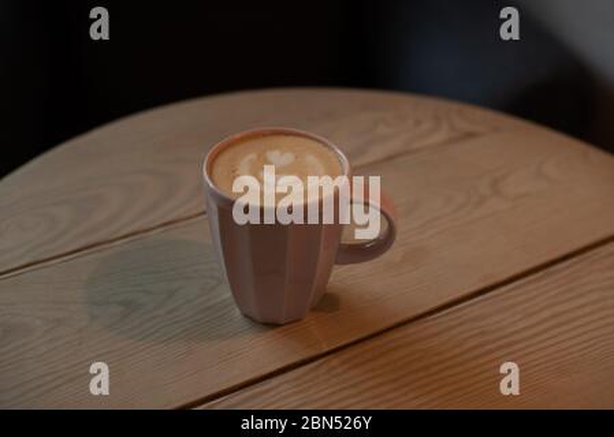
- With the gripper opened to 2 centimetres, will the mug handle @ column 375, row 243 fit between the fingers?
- Nope.
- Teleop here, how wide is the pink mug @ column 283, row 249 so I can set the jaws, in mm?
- Probably around 99 millimetres.
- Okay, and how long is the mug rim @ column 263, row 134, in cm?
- Somewhere around 8.2 centimetres.
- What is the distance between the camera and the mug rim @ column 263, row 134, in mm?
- I'd say 677 millimetres.
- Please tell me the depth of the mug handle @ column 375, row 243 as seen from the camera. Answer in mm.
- Maybe 671 millimetres.
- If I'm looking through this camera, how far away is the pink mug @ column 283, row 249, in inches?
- Roughly 24.5 inches from the viewpoint.
